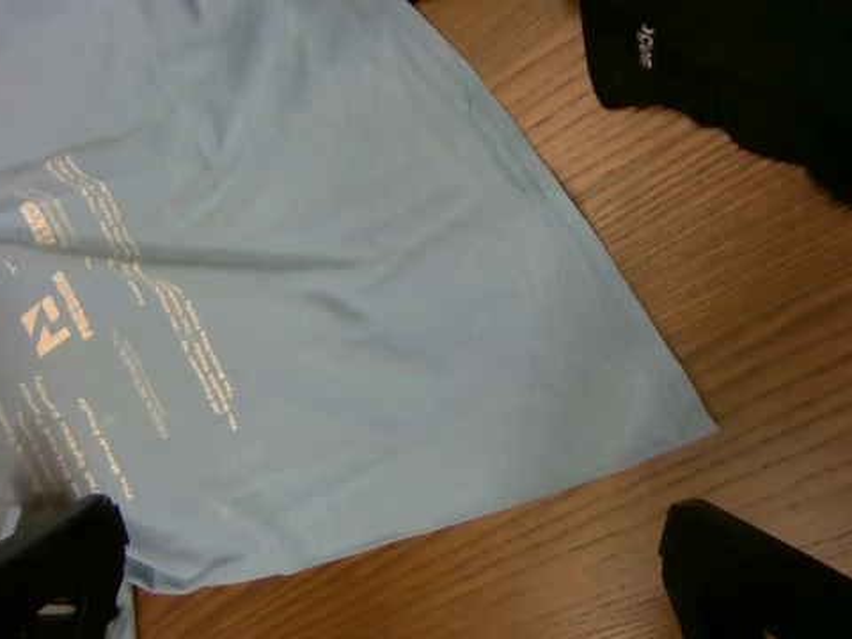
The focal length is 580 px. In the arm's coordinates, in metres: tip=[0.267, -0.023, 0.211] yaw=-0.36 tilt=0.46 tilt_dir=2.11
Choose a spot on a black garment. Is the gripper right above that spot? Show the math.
Black garment: at (826, 78)
Where the gripper would land: (547, 326)
Gap right in the picture ≈ 0.102 m
Gap up in the picture ≈ 0.108 m
Picture right, in the arm's axes = (cos(yaw), sin(yaw)) = (cos(-0.36), sin(-0.36)) = (0.936, -0.352)
Picture up, in the arm's axes = (-sin(yaw), cos(yaw)) = (0.352, 0.936)
Move = gap right × picture right + gap up × picture up = 0.102 × (0.936, -0.352) + 0.108 × (0.352, 0.936) = (0.133, 0.065) m
Target = tip + move = (0.267, -0.023) + (0.133, 0.065) = (0.400, 0.042) m
Length of the move = √(0.133² + 0.065²) = 0.148 m
Lined up (within 0.02 m)? 0.148 ≥ 0.02, so no
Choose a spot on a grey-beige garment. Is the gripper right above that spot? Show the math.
Grey-beige garment: at (229, 293)
Where the gripper would land: (547, 326)
Gap right in the picture ≈ -0.202 m
Gap up in the picture ≈ 0.007 m
Picture right, in the arm's axes = (cos(yaw), sin(yaw)) = (cos(-0.36), sin(-0.36)) = (0.936, -0.352)
Picture up, in the arm's axes = (-sin(yaw), cos(yaw)) = (0.352, 0.936)
Move = gap right × picture right + gap up × picture up = -0.202 × (0.936, -0.352) + 0.007 × (0.352, 0.936) = (-0.187, 0.078) m
Target = tip + move = (0.267, -0.023) + (-0.187, 0.078) = (0.080, 0.055) m
Length of the move = √((-0.187)² + 0.078²) = 0.203 m
Lined up (within 0.02 m)? 0.203 ≥ 0.02, so no
